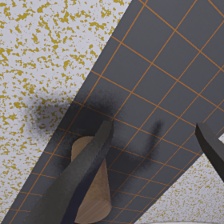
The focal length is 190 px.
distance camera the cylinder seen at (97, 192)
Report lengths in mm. approximately 166 millimetres
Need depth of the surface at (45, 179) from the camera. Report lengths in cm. approximately 25.7 centimetres
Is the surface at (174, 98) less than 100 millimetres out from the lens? no
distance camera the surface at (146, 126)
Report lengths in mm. approximately 231 millimetres
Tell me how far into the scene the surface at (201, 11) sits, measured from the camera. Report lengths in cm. approximately 16.7 centimetres
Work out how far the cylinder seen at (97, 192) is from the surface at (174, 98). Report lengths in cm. approximately 12.8 centimetres
